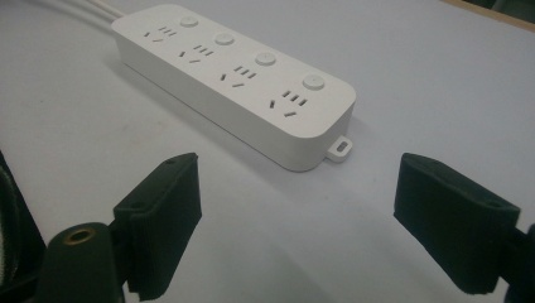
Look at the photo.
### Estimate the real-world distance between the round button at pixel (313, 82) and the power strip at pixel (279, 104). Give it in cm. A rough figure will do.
3 centimetres

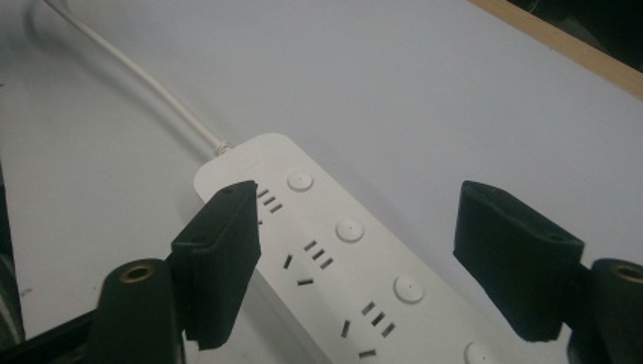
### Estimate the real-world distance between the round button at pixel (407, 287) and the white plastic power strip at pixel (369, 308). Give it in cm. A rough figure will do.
2 centimetres

